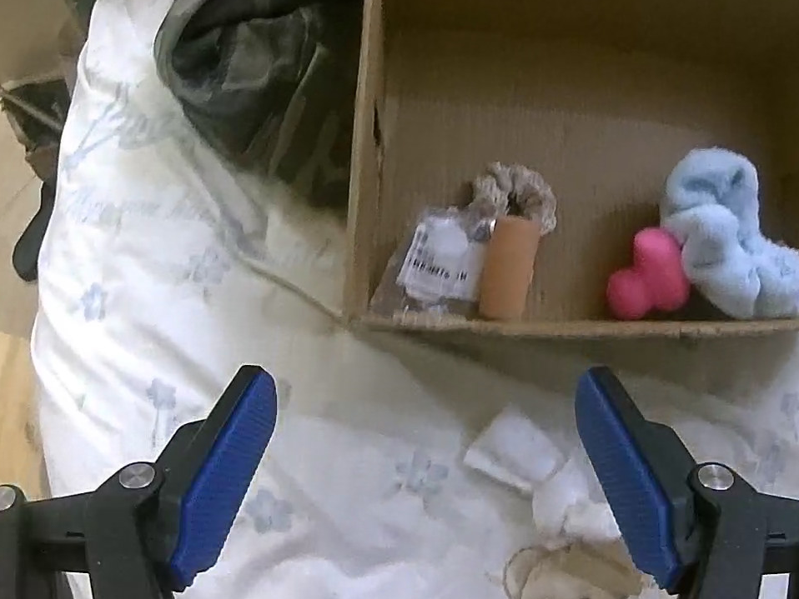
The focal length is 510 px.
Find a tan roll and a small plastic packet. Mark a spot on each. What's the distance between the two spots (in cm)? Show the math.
Tan roll: pixel (507, 269), depth ≈ 24.3 cm
Small plastic packet: pixel (440, 265), depth ≈ 24.2 cm
Difference in the image plane ≈ 3.2 cm
Depth difference = 24.3 − 24.2 = 0.1 cm
Total distance = √(difference in the image plane² + depth difference²) = √(3.2² + 0.1²) = 3.2 cm
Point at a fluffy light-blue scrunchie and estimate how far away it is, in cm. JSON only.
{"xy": [732, 244], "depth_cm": 21.6}
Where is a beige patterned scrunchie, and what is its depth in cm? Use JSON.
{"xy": [515, 194], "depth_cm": 27.2}
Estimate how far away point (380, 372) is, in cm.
23.9
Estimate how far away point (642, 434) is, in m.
0.086
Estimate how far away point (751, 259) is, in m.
0.216
